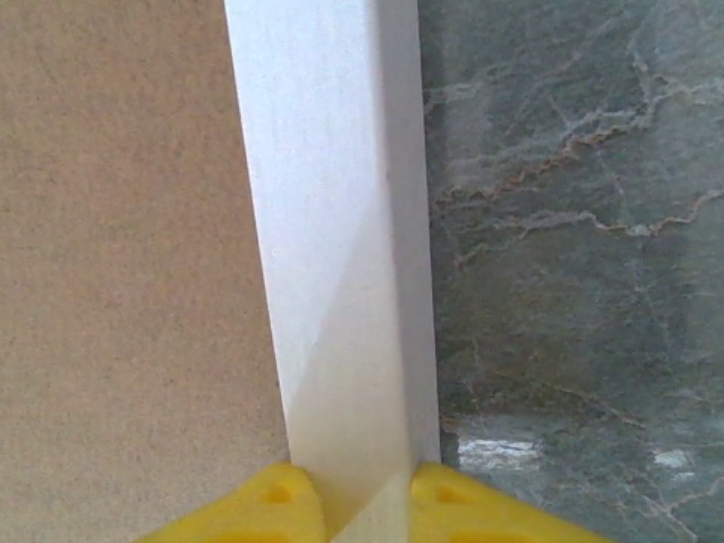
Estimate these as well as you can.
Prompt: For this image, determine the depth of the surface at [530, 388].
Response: 4.0 inches.

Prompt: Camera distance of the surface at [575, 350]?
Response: 3.8 inches.

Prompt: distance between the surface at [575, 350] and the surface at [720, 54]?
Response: 1.9 inches.

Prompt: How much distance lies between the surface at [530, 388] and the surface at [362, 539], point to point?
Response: 1.5 inches.

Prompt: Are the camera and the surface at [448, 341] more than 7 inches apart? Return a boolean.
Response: False

